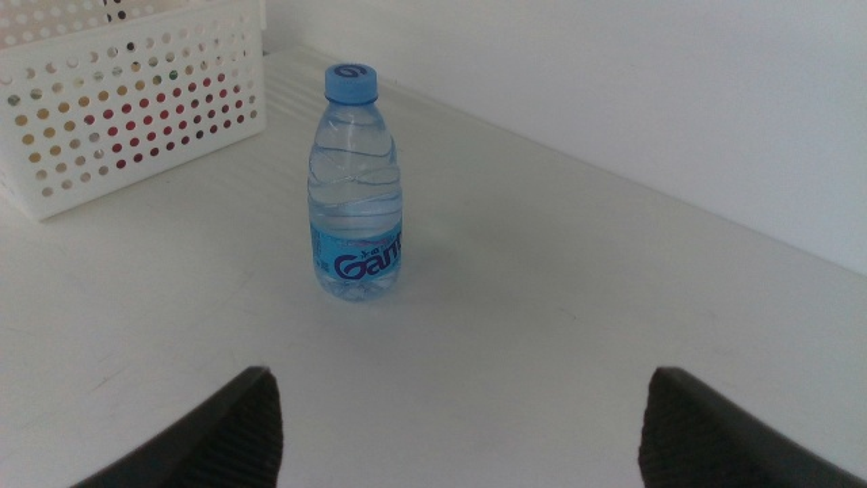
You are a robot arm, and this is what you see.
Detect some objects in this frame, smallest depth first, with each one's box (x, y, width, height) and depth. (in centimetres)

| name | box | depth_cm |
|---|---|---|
| clear plastic water bottle | [308, 64, 94, 237] | 39.7 |
| white plastic basket | [0, 0, 266, 220] | 48.1 |

